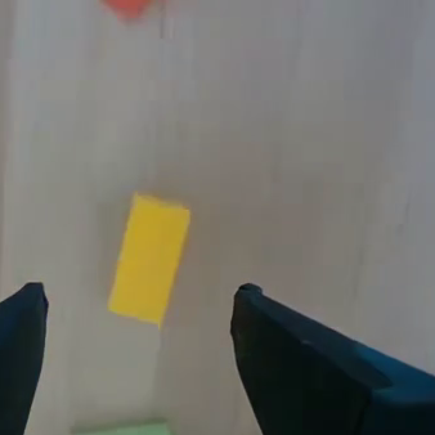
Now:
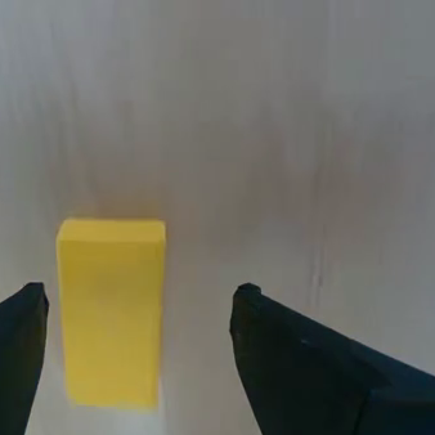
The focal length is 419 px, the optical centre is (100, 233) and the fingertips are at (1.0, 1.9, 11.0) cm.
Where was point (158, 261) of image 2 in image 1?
[186, 229]
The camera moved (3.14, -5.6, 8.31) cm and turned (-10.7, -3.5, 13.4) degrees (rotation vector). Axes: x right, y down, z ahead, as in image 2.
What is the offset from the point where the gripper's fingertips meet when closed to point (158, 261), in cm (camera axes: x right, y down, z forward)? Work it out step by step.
Same point in image 1: (186, 229)
Lens distortion: small
Corrected for the turn = (186, 229) rotated by (10.7, 3.5, -13.4) degrees = (203, 126)
Shift in y = 126 - 261 = -135 px
Pixels from centre = 126 - 233 = -107 px
Depth = (focal length * move down - pixels from centre * move ahead) / shift = (419 * (-5.6) - (-107) * 8.31) / (-135) = (-2346.4 - (-889.17)) / (-135) = -1457.23 / (-135) = 10.8 cm
Right of the camera = (x - centre x) * depth / focal length = (158 - 100) * 10.8 / 419 = 1.5 cm
Down from the camera = (y - centre y) * depth / focal length = (261 - 233) * 10.8 / 419 = 0.7 cm
From the fingertips = (right, down, depth) - fingertips = (1.5, 0.7, 10.8) - (1.0, 1.9, 11.0) = (0.5, -1.2, -0.2) cm
Between the fingers? maybe
